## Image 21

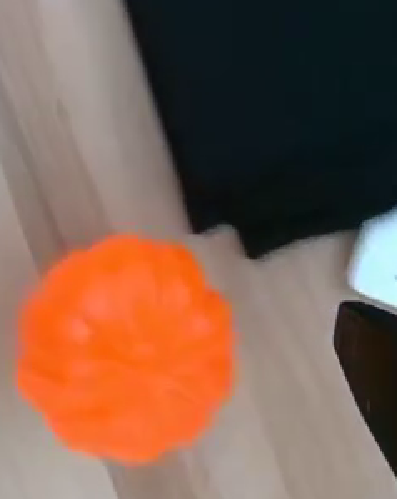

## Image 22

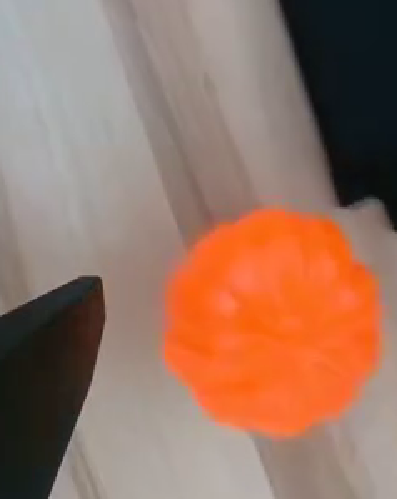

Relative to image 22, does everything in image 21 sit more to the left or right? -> left
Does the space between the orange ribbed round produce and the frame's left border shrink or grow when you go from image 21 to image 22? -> grow
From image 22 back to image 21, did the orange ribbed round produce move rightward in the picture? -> no
